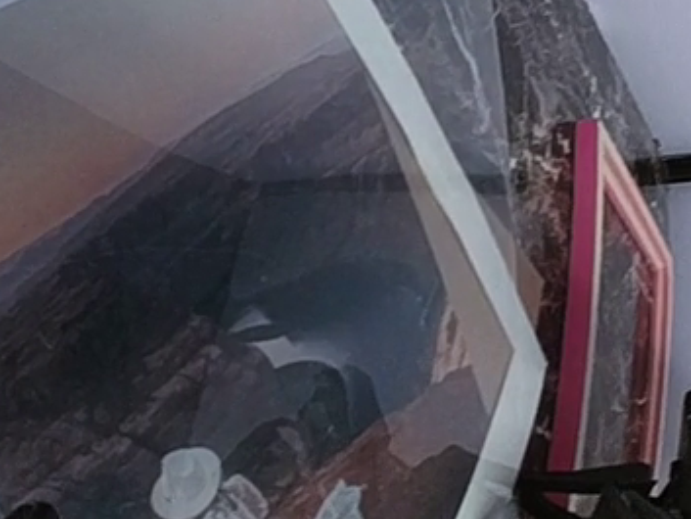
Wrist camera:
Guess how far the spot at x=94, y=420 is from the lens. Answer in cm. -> The depth is 15.3 cm.
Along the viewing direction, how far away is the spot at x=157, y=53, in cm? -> Roughly 17.0 cm.
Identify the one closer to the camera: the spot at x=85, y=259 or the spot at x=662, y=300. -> The spot at x=85, y=259, it seems.
